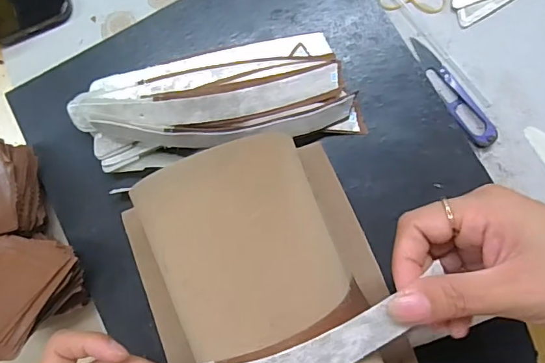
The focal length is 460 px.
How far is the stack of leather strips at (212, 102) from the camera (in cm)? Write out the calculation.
Edges: (77, 128), (343, 81)
True size ≈ 20.0 cm
Size in the image = √((343 - 77)² + (128 - 81)²) = 270 px
Depth = focal length · true size / size in the image = 460 · 20.0 / 270 = 34.1 cm
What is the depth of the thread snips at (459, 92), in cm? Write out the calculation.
Edges: (409, 39), (494, 143)
True size ≈ 10.3 cm
Size in the image = √((494 - 409)² + (143 - 39)²) = 134 px
Depth = focal length · true size / size in the image = 460 · 10.3 / 134 = 35.4 cm
